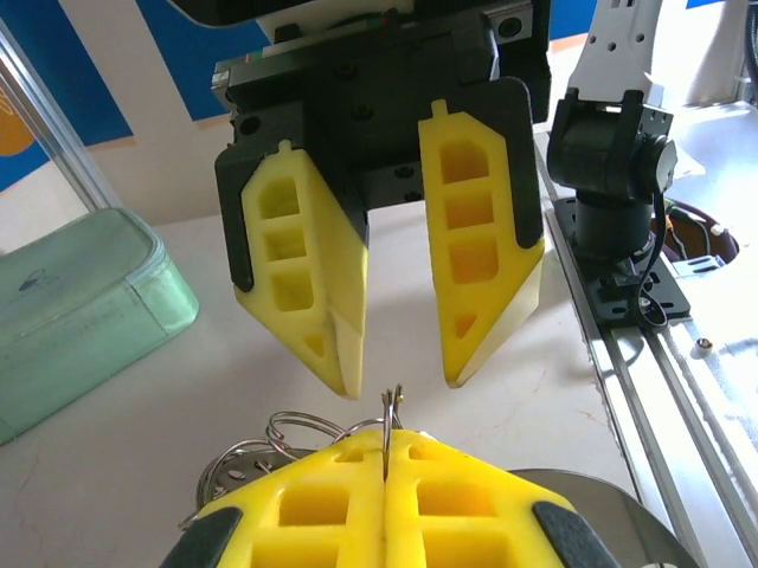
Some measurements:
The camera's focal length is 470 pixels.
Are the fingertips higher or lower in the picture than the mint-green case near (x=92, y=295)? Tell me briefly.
In the picture, the fingertips appear lower than the mint-green case near (x=92, y=295).
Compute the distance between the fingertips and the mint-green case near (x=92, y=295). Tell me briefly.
Approximately 449 mm.
